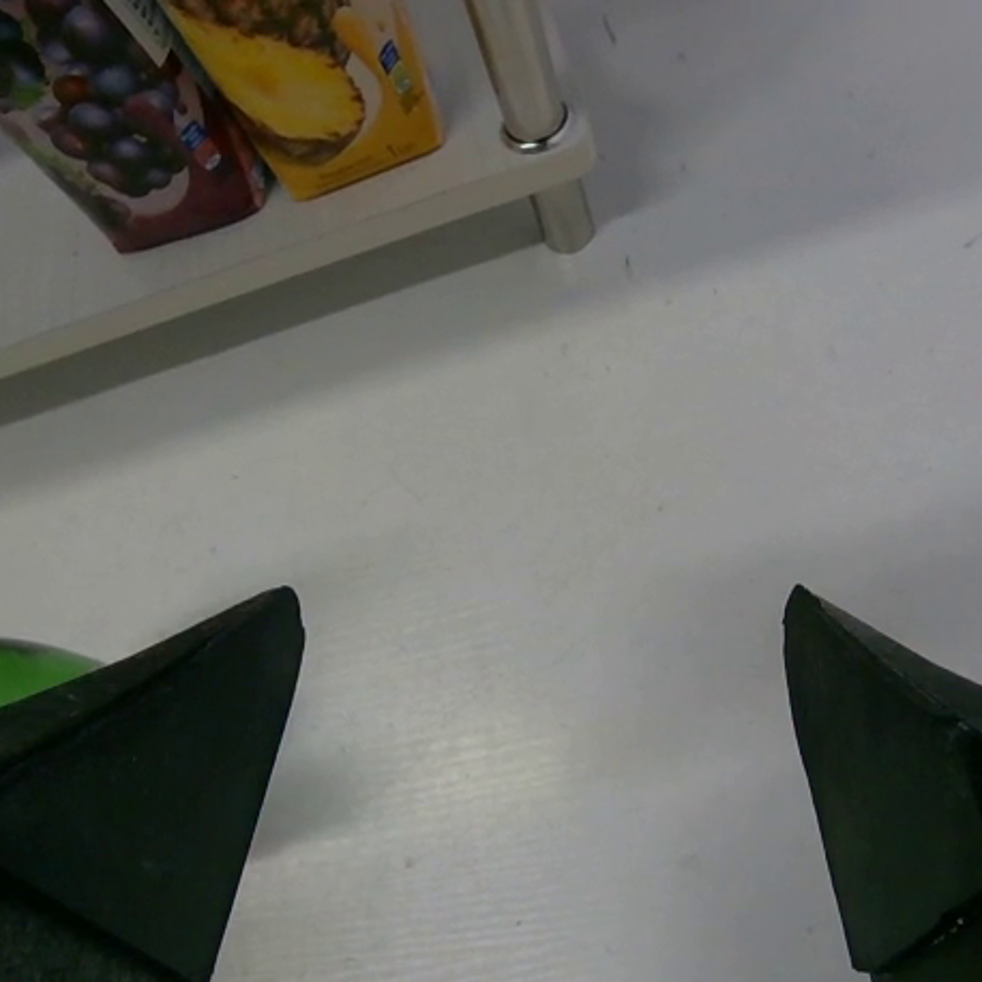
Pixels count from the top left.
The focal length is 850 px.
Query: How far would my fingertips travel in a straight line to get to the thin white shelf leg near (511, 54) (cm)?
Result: 24.0 cm
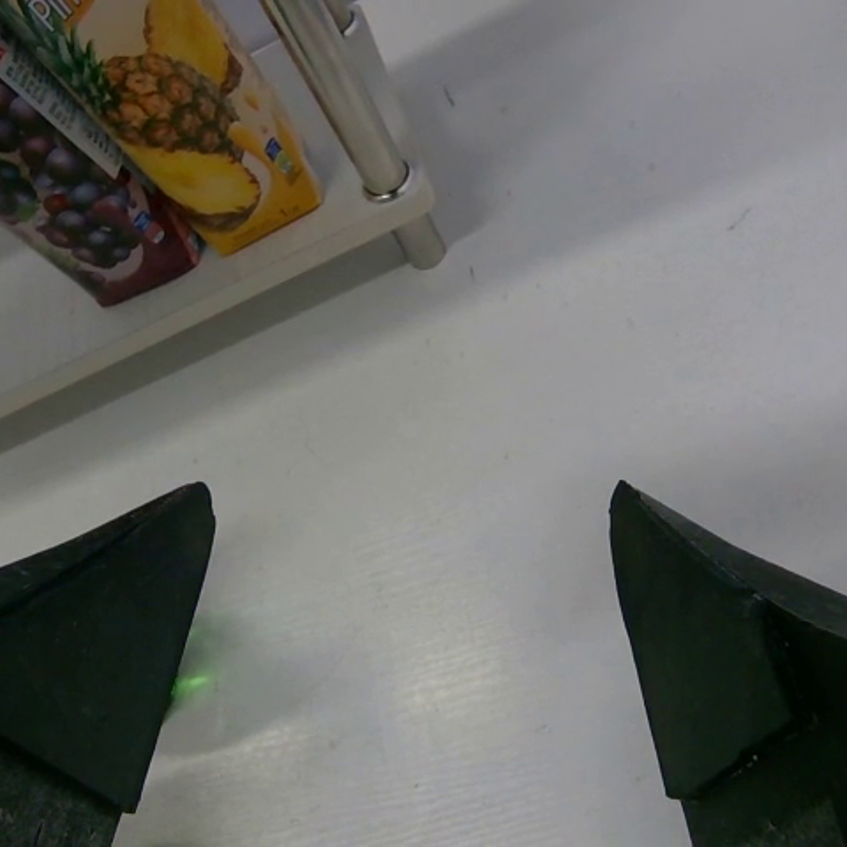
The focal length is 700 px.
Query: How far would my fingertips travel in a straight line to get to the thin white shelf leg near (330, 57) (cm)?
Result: 24.1 cm
